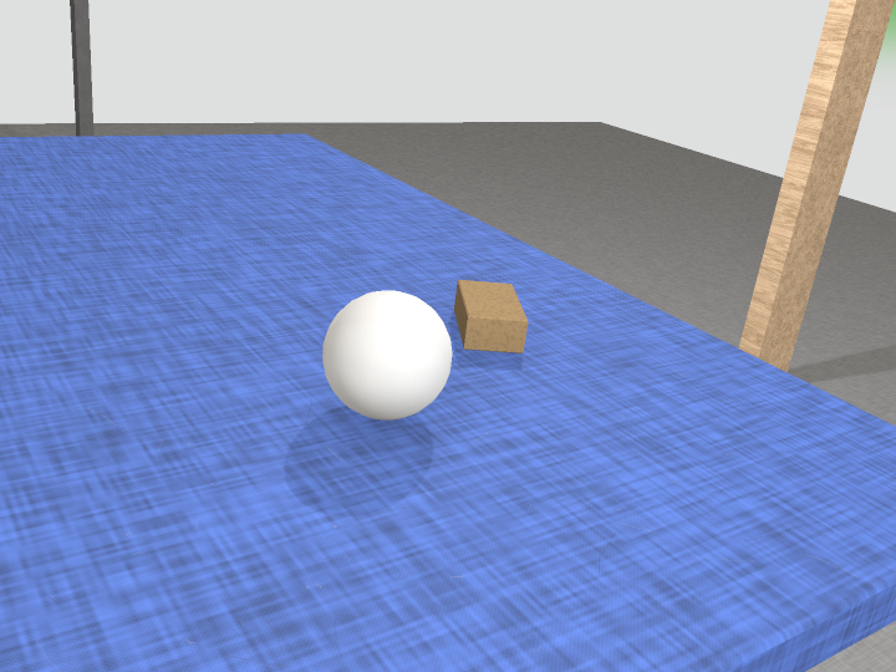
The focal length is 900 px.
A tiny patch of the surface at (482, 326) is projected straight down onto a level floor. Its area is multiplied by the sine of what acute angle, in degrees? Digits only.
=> 0
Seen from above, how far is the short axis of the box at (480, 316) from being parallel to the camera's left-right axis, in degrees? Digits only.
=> 8
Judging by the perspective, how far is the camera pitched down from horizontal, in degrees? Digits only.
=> 23
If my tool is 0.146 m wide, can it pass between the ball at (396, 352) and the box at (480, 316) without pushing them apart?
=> no
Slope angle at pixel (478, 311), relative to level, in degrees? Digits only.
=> 2
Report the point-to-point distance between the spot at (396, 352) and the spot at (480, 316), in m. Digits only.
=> 0.135
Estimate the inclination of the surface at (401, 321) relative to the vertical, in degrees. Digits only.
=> 54
